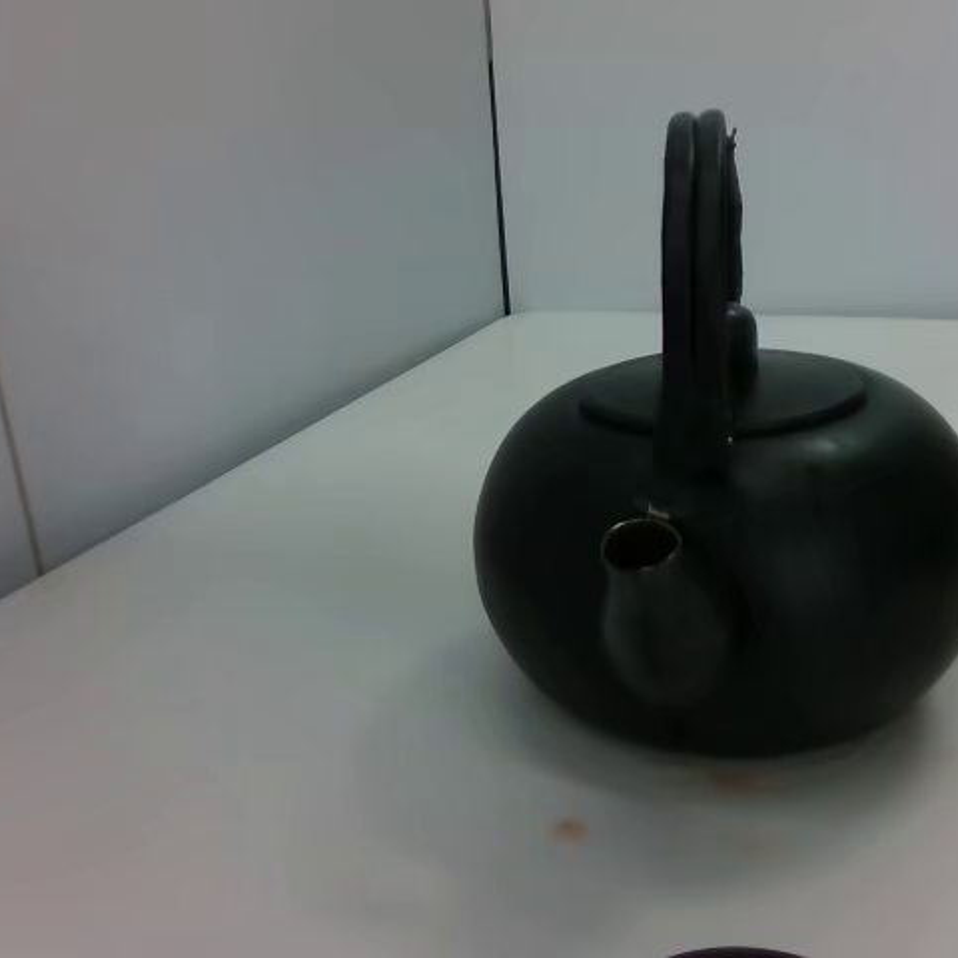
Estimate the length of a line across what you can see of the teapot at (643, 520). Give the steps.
Physical span ≈ 11.7 cm
Edges: (496, 629), (855, 366)
Span in pixels = √((855 − 496)² + (629 − 366)²) = 445 px
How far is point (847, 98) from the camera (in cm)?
66.8
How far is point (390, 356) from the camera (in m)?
0.69
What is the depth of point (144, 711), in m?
0.37
